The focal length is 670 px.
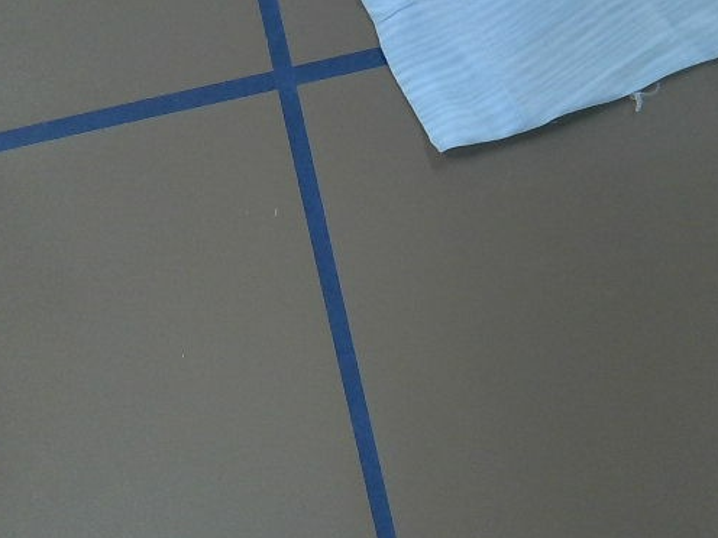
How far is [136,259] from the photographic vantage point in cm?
35.8

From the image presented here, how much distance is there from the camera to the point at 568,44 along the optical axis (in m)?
0.347

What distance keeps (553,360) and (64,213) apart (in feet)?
0.890

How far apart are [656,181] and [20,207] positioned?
335mm

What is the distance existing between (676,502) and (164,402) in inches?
11.13

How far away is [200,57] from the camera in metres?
0.350

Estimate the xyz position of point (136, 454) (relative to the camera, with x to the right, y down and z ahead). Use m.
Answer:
(-0.120, 0.101, 0.366)

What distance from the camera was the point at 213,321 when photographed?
0.360 meters

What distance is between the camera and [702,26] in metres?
0.346

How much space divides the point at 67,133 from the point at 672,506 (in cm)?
38.1

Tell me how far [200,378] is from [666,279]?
253mm

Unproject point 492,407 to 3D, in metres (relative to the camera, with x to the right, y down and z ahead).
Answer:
(0.072, 0.074, 0.363)

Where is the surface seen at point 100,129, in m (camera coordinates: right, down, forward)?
(-0.136, -0.073, 0.352)

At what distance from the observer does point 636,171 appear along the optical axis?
353mm

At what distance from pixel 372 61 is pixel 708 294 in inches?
8.47

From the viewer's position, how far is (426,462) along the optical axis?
36.6 centimetres

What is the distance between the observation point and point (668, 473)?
0.366 metres

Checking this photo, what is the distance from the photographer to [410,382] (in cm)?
36.2
